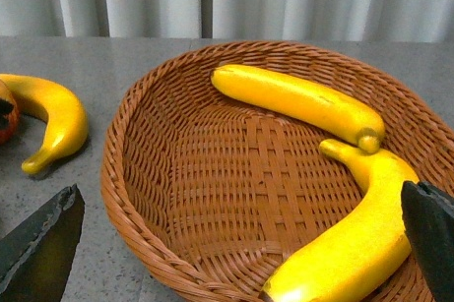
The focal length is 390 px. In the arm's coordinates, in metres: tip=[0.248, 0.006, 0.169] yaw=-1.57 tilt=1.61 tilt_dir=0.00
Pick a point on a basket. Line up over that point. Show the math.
Basket: at (219, 184)
Spot straight below the gripper: below the image
Offset right in the image: about 0.006 m
Offset up in the image: about 0.180 m
Image right, in the arm's axes = (cos(yaw), sin(yaw)) = (cos(-1.57), sin(-1.57)) = (0.001, -1.000)
Image up, in the arm's axes = (-sin(yaw), cos(yaw)) = (1.000, 0.001)
Move = offset right * image right + offset up * image up = 0.006 * (0.001, -1.000) + 0.180 * (1.000, 0.001) = (0.180, -0.006) m
Target = tip + move = (0.248, 0.006) + (0.180, -0.006) = (0.428, 0.000) m
Distance to move = sqrt(0.180^2 + (-0.006)^2) = 0.180 m
Lined up already (within 0.02 m)? 0.180 >= 0.02, so no
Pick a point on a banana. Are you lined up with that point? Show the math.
Banana: at (323, 107)
Spot straight below the gripper: below the image
Offset right in the image: about 0.106 m
Offset up in the image: about 0.245 m
Image right, in the arm's axes = (cos(yaw), sin(yaw)) = (cos(-1.57), sin(-1.57)) = (0.001, -1.000)
Image up, in the arm's axes = (-sin(yaw), cos(yaw)) = (1.000, 0.001)
Move = offset right * image right + offset up * image up = 0.106 * (0.001, -1.000) + 0.245 * (1.000, 0.001) = (0.245, -0.106) m
Target = tip + move = (0.248, 0.006) + (0.245, -0.106) = (0.493, -0.100) m
Distance to move = sqrt(0.245^2 + (-0.106)^2) = 0.267 m
Lined up (within 0.02 m)? 0.267 >= 0.02, so no
